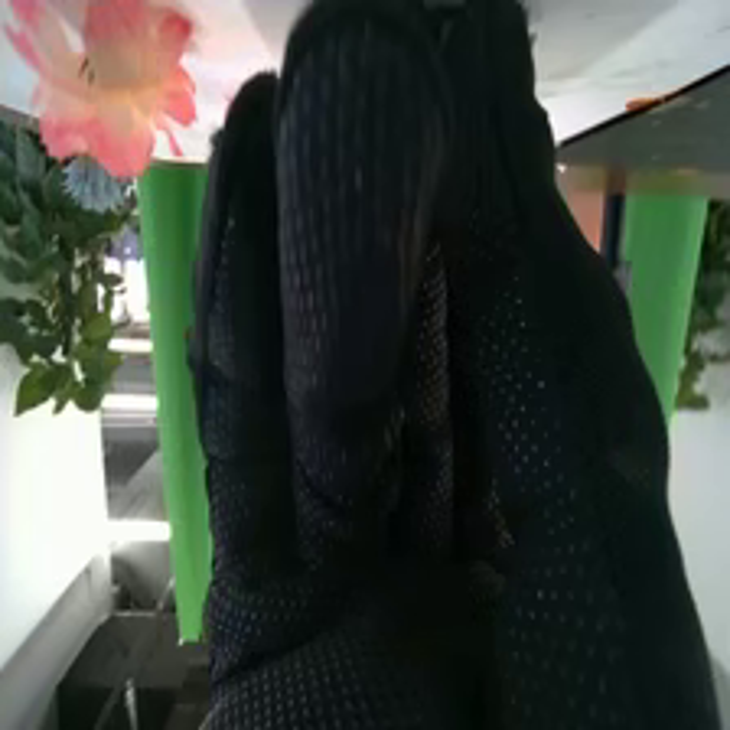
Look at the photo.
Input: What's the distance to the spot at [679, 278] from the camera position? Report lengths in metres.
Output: 0.97 m
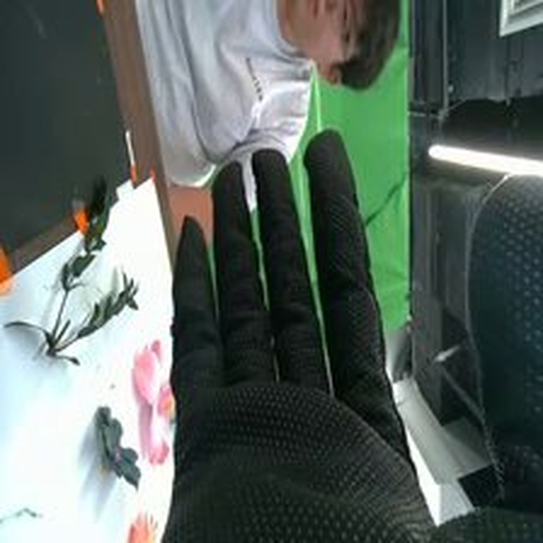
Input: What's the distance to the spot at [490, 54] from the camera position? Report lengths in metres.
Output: 1.87 m
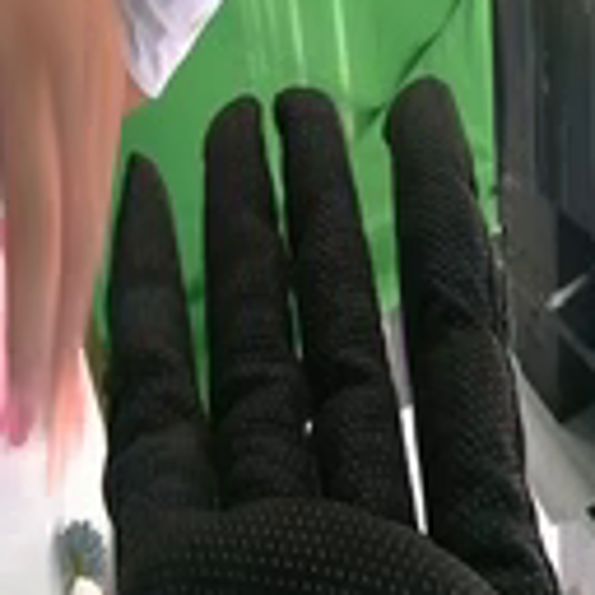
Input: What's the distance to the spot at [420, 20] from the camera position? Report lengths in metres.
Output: 1.48 m
